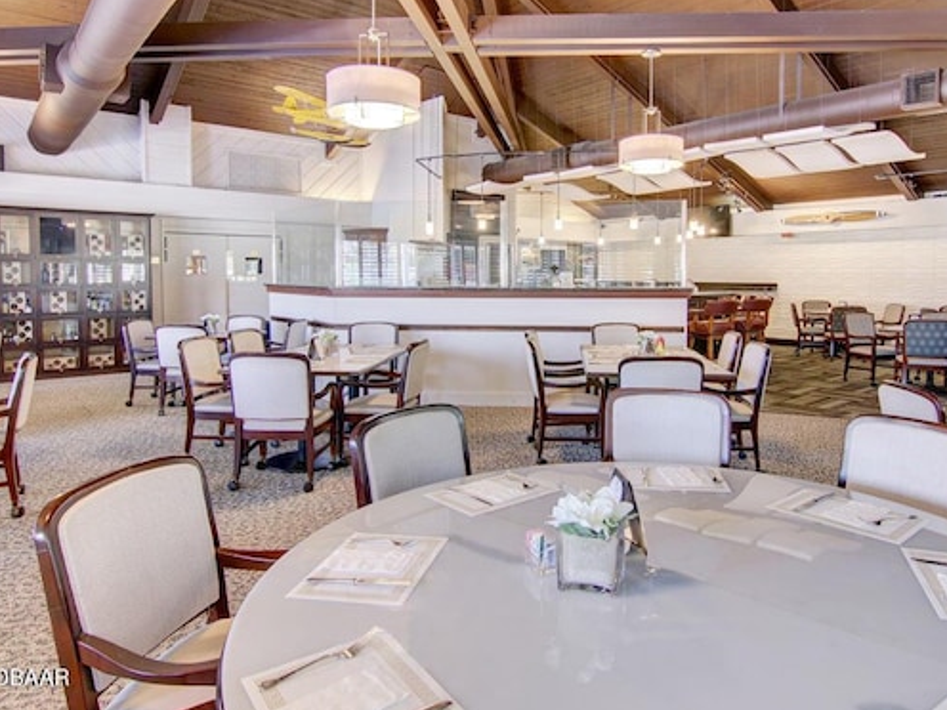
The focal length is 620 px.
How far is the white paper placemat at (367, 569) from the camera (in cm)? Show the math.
Endpoints: (288, 597), (447, 539)
Actual size ≈ 37.1 cm
Size in the image = √((447 - 288)² + (597 - 539)²) = 169 px
Depth = focal length × actual size / size in the image = 620 × 37.1 / 169 = 136.1 cm
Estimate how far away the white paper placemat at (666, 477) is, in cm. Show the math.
Endpoints: (624, 476), (725, 480)
Actual size ≈ 32.3 cm
Size in the image = √((725 - 624)² + (480 - 476)²) = 101 px
Depth = focal length × actual size / size in the image = 620 × 32.3 / 101 = 198.3 cm
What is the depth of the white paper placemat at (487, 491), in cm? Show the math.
Endpoints: (428, 496), (560, 488)
Actual size ≈ 39.5 cm
Size in the image = √((560 - 428)² + (496 - 488)²) = 132 px
Depth = focal length × actual size / size in the image = 620 × 39.5 / 132 = 185.5 cm
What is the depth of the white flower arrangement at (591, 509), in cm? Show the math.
Endpoints: (548, 523), (634, 507)
Actual size ≈ 17.8 cm
Size in the image = √((634 - 548)² + (523 - 507)²) = 87 px
Depth = focal length × actual size / size in the image = 620 × 17.8 / 87 = 126.9 cm
